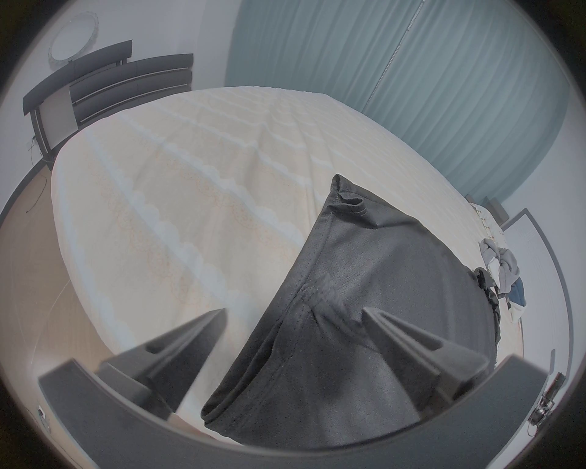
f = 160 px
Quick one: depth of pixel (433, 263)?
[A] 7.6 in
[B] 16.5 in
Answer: [A] 7.6 in
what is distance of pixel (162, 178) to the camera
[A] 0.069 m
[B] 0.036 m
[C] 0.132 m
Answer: [C] 0.132 m
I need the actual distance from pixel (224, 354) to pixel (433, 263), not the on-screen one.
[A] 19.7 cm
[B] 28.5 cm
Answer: [B] 28.5 cm
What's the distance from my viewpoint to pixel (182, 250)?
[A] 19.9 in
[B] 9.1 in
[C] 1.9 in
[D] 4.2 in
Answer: [D] 4.2 in
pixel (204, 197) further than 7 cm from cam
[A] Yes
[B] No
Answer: [A] Yes
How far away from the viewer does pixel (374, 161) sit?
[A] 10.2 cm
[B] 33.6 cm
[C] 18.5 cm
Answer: [B] 33.6 cm
